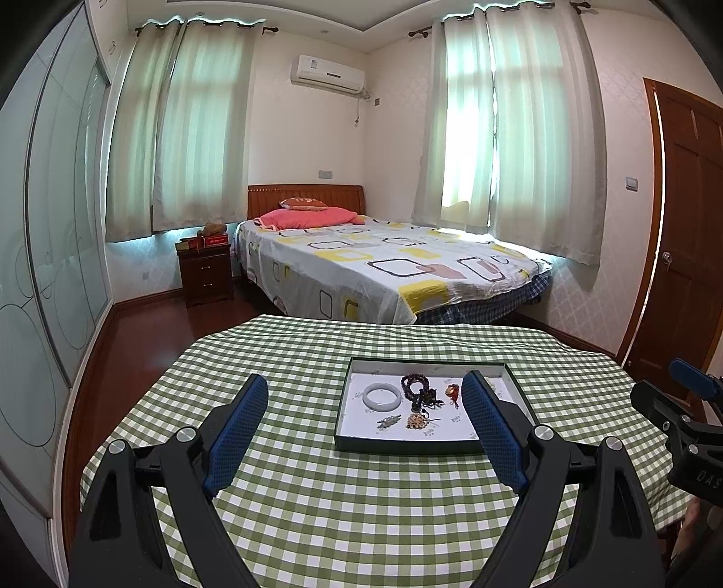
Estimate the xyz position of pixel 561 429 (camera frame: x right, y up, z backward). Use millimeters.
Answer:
(361, -233, -376)

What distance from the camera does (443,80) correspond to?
1.766 m

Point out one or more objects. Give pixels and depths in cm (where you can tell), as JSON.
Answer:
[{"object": "pale jade-like bangle", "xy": [383, 397]}, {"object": "dark beaded string", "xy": [418, 391]}, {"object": "green-and-white checked table", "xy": [362, 498], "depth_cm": 29.3}]

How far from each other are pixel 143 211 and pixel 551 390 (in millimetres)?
2690

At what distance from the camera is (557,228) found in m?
1.481

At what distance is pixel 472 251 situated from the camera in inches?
61.30

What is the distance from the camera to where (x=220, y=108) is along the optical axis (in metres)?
1.779

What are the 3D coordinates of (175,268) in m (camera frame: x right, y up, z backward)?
(-1.732, 0.310, -2.085)

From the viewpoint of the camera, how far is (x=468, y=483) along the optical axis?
0.306m

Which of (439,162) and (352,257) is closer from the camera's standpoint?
(352,257)

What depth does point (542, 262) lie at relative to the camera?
1612 mm

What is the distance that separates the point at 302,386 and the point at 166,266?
2.313 m

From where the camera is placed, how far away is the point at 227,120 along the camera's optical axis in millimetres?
1865

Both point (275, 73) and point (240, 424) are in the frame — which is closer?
point (240, 424)

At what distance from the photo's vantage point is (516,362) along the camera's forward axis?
0.588m

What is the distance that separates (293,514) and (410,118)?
297.1 cm

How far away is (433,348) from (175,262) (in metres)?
2.412

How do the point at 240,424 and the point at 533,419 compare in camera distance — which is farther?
the point at 533,419
